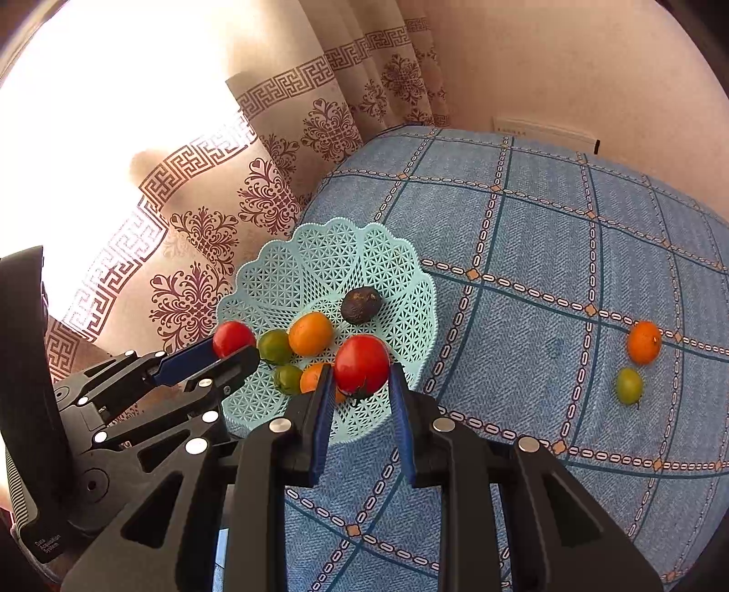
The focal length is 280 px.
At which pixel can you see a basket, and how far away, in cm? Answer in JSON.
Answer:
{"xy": [274, 346], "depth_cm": 25.3}

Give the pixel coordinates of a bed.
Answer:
[628,386]

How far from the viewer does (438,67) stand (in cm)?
68.1

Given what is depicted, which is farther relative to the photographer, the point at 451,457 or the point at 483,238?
the point at 483,238

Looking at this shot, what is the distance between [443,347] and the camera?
23.5 cm

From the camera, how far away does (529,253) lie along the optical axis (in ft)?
0.809

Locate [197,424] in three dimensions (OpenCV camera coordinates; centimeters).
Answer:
(-6.1, 4.6, 8.4)

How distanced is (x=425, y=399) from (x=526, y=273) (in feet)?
0.690

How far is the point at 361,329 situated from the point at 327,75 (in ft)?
1.313

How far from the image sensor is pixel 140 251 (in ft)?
0.715

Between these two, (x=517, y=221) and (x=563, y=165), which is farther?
(x=563, y=165)

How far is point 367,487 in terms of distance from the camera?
19.6 centimetres

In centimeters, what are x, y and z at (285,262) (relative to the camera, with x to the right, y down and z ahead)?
(-8.3, -4.1, 29.6)

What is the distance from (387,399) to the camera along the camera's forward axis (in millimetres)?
203

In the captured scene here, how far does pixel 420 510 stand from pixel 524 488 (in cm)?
17.3

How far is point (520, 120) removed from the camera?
29.06 inches

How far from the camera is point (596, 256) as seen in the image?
0.714 feet

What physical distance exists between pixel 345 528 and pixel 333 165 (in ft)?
1.779

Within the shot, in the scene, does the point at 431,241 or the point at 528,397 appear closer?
the point at 528,397
